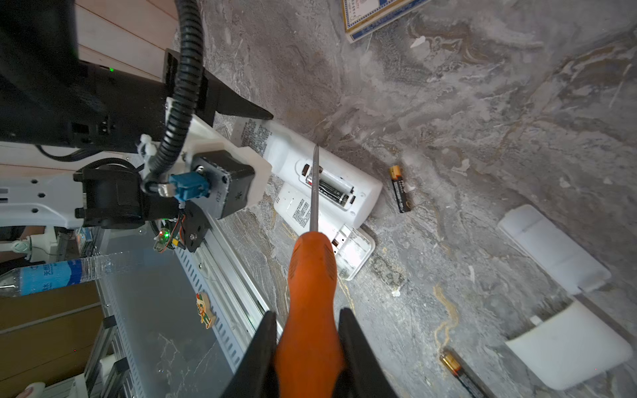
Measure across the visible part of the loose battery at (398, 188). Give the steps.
Physical size: about 4.3 cm
Endpoints: (393, 166), (405, 212)
Apparent size = sqrt((405 - 393)^2 + (212 - 166)^2) = 48 px
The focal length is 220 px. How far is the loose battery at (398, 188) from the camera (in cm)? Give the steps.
Distance from the camera = focal length * physical size / apparent size = 220 * 4.3 / 48 = 19.7 cm
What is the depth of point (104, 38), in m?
0.465
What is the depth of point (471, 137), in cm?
18.6
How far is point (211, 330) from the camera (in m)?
0.379
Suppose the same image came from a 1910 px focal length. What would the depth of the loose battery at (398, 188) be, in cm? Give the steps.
Distance from the camera = focal length * physical size / apparent size = 1910 * 4.3 / 48 = 171.1 cm
